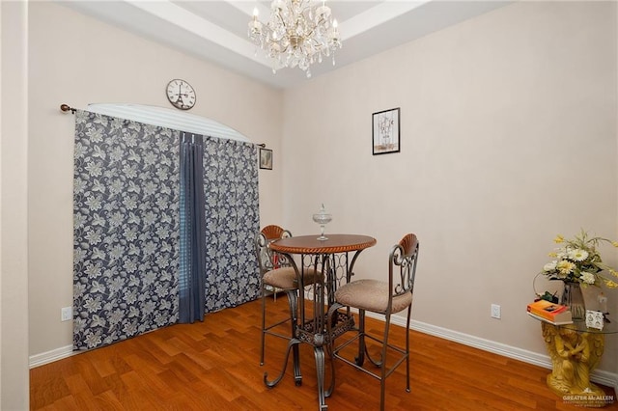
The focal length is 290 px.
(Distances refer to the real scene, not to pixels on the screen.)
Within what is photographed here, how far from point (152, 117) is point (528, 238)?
3.52 metres

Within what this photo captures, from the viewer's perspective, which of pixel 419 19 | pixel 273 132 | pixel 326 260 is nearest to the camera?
pixel 326 260

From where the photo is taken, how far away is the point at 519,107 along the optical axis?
2.29m

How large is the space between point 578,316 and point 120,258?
11.5ft

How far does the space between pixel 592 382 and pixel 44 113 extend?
176 inches

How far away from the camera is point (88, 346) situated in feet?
7.88

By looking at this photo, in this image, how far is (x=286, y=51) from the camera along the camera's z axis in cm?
221

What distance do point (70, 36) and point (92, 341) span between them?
254 cm

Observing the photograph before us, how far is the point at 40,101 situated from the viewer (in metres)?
2.23

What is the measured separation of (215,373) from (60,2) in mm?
3150

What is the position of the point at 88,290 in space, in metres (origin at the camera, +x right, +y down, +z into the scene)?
(-1.85, 0.72, 2.41)

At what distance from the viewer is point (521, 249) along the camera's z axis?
7.52ft

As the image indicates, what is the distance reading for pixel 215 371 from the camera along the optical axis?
6.97 feet

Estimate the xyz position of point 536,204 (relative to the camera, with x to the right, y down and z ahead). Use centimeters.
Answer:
(176, -1, 223)

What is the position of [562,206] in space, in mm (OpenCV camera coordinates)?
(1872, 11, 2129)

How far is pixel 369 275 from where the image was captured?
3178mm

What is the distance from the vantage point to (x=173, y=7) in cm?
259

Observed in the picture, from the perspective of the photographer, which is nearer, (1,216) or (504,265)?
(1,216)

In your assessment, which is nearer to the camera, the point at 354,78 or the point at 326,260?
the point at 326,260

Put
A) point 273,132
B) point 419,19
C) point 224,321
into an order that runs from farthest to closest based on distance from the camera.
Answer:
1. point 273,132
2. point 224,321
3. point 419,19

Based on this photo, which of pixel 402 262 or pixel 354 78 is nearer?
pixel 402 262

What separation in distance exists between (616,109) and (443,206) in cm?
128

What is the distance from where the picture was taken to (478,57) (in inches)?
98.0
